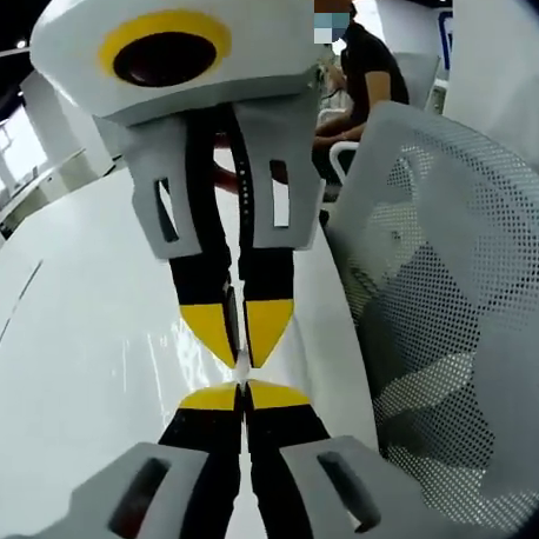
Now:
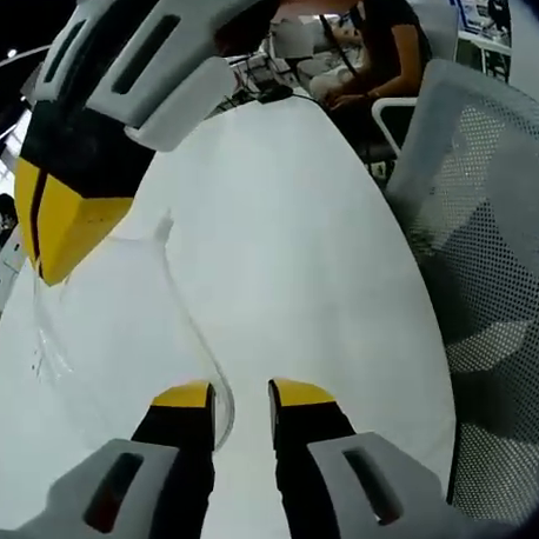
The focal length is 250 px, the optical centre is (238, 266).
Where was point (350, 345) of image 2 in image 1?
[269, 363]
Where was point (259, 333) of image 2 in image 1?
[187, 345]
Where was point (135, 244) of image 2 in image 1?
[94, 256]
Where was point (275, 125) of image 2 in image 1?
hidden
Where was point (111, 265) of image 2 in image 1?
[69, 273]
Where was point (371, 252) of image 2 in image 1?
[301, 280]
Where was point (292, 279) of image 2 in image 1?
hidden
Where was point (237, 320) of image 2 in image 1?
[169, 332]
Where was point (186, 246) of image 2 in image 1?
[137, 263]
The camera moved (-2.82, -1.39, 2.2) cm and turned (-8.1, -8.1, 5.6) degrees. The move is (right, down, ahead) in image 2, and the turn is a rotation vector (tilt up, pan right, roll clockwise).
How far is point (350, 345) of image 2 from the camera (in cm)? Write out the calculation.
In image 1: (269, 363)
Lens distortion: too large to triangulate
Depth by eye: about 17.4 cm
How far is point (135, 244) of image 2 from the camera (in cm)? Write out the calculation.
In image 1: (94, 256)
Lens distortion: too large to triangulate
Depth by eye: about 39.0 cm
